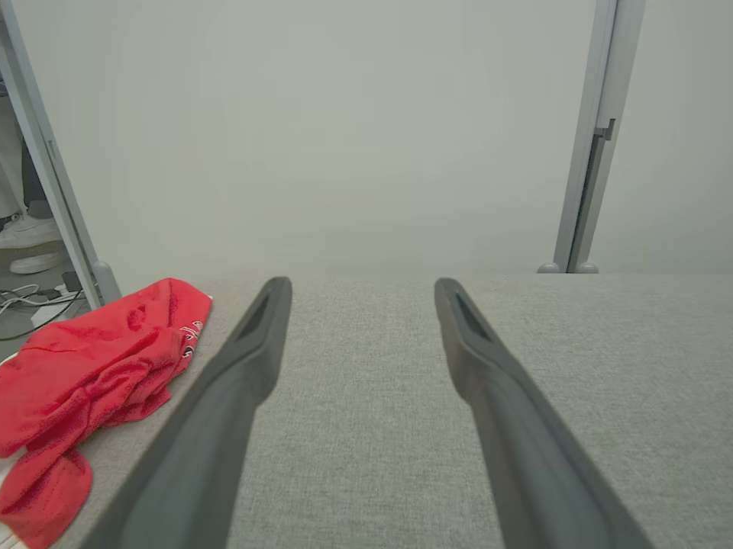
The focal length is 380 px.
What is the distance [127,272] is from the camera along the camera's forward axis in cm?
84.2

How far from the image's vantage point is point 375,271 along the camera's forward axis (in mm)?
753

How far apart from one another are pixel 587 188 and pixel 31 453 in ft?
2.551

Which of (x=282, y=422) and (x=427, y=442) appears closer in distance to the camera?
(x=427, y=442)

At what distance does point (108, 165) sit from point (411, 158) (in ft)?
1.943

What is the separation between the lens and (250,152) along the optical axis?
2.224 ft

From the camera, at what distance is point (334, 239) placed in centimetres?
74.0

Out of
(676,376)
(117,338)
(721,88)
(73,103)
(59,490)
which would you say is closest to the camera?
(59,490)

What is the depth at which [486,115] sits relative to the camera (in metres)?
0.601

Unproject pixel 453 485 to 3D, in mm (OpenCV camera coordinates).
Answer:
(48, 116, 204)

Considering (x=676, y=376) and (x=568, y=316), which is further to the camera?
(x=568, y=316)

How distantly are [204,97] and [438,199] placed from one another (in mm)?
451

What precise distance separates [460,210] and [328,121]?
283 millimetres

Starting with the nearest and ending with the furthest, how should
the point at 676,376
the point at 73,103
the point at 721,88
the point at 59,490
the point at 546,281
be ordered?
1. the point at 59,490
2. the point at 676,376
3. the point at 546,281
4. the point at 721,88
5. the point at 73,103

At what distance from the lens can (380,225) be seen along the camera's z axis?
0.714m

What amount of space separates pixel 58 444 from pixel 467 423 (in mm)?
252

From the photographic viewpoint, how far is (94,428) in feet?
0.810

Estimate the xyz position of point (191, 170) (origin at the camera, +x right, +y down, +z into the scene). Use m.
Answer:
(-0.333, -0.199, 0.707)

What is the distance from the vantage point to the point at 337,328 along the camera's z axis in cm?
34.6

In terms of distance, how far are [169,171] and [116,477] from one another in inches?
24.65

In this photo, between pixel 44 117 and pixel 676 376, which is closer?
pixel 676 376

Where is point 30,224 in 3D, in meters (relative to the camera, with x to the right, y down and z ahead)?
(-1.217, -0.181, 1.327)

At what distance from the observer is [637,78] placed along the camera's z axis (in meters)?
0.550
